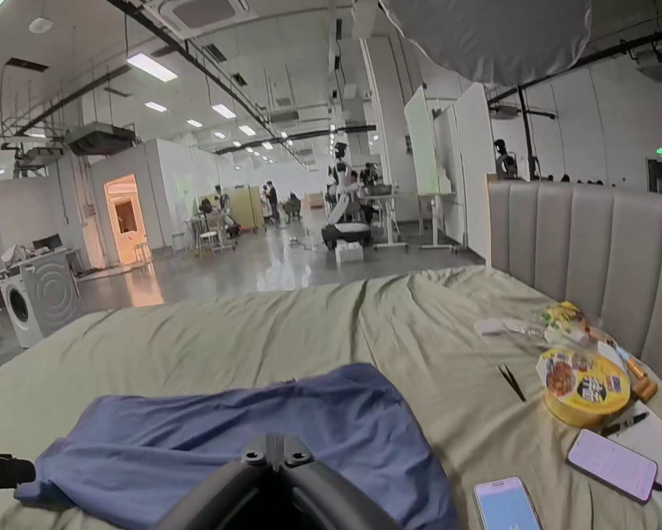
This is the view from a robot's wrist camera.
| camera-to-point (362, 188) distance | 4.32 metres. |
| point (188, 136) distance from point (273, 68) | 2.90 metres. |
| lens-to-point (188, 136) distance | 6.98 metres. |
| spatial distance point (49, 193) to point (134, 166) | 2.46 metres. |
